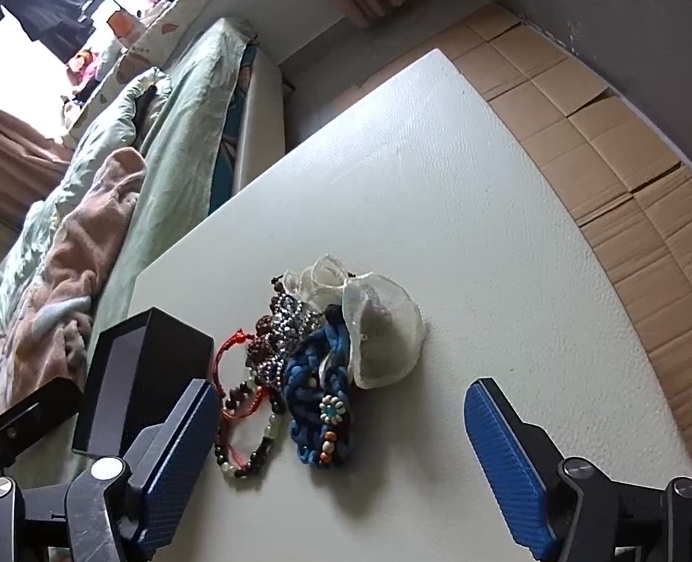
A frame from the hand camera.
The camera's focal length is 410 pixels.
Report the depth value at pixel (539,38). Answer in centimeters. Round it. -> Around 89 centimeters.
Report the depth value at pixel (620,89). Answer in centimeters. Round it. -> Around 65 centimeters.
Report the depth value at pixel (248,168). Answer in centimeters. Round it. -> Around 92 centimeters.
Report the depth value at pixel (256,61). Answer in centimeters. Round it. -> Around 137 centimeters.
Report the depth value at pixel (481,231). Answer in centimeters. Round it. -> Around 20 centimeters.
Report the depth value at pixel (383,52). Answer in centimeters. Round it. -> Around 135 centimeters.
